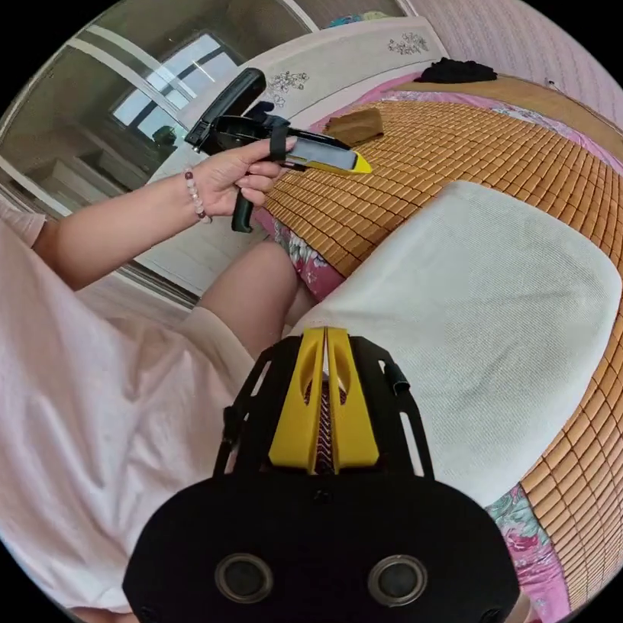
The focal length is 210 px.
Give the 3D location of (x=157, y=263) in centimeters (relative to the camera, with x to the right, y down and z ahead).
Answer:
(-100.5, -32.6, 118.6)

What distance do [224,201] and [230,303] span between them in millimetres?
169

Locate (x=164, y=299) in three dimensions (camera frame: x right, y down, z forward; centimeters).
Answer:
(-102.0, -9.8, 129.5)

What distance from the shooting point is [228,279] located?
389 millimetres

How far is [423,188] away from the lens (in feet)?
1.089

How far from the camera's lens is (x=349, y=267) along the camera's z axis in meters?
0.345

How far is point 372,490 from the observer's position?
0.040 meters

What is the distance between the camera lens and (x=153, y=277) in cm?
120.6

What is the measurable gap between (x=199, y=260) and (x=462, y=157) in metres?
1.461

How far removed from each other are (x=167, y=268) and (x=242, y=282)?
4.001 ft

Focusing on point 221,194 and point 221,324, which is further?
point 221,324

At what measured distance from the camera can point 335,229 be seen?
1.306ft

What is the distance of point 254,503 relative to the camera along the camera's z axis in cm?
3.8

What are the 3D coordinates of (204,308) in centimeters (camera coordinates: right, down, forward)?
(-18.3, -0.7, 34.1)

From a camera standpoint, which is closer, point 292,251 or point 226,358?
point 226,358

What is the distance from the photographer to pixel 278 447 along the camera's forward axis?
5.8 cm

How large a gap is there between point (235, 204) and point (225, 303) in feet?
0.552

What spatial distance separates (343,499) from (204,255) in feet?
5.000

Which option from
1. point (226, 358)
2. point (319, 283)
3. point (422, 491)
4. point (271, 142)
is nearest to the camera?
point (422, 491)

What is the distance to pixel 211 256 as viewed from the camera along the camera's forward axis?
1.341 m

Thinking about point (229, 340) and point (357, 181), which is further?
point (357, 181)

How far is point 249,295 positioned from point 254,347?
0.096m

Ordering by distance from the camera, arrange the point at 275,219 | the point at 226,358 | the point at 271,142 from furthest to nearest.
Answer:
the point at 275,219
the point at 226,358
the point at 271,142
